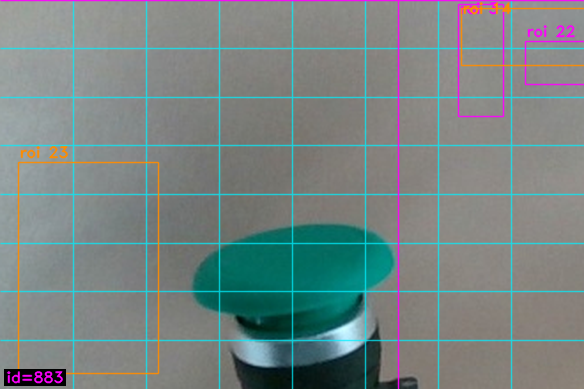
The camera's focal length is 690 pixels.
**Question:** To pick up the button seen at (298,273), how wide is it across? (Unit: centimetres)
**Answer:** approximately 3.6 cm

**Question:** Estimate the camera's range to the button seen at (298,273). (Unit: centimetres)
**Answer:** approximately 12.4 cm

